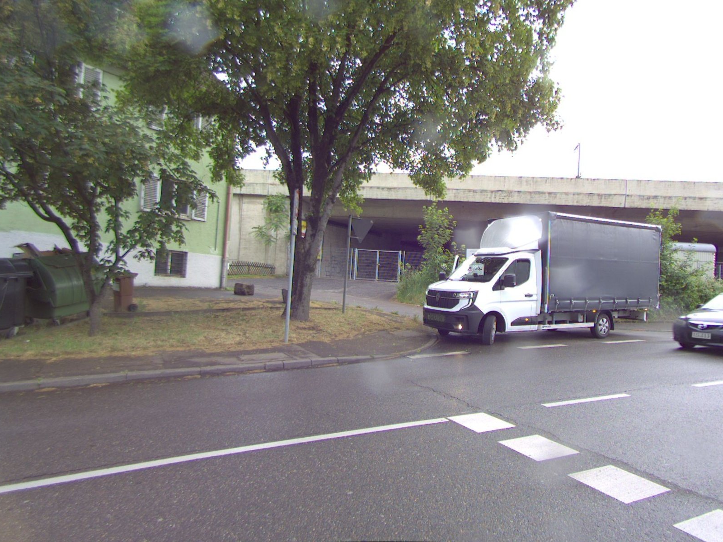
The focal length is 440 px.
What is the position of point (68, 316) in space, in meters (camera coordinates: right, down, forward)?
(-6.32, 0.95, 10.04)

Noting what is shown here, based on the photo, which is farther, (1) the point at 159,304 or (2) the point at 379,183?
(2) the point at 379,183

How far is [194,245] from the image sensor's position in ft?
58.3

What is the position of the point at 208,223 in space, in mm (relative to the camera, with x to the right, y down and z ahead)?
(-6086, -1816, 18142)

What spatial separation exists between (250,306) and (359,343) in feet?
13.8

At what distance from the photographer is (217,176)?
14980 mm

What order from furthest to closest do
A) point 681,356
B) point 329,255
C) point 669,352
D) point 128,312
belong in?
point 329,255, point 128,312, point 669,352, point 681,356

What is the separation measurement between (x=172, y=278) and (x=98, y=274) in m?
7.19

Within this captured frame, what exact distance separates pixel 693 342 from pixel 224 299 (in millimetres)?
12743

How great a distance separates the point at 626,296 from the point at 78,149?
44.4ft

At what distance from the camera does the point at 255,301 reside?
45.1ft

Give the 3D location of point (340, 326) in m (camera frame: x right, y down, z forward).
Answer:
(-0.50, 1.30, 10.98)

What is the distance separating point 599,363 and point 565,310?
4.92 m

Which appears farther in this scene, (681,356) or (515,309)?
(515,309)

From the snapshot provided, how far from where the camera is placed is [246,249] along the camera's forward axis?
33.1 meters

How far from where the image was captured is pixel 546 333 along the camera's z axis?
485 inches

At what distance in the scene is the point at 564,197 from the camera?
28464 mm

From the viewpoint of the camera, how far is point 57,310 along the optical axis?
9475 mm

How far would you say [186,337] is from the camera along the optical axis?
914 centimetres

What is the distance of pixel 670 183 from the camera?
27.2 meters

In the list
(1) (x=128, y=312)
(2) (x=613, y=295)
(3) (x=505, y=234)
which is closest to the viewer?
(1) (x=128, y=312)

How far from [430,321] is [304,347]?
3.55 meters

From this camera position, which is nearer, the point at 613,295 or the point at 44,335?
the point at 44,335
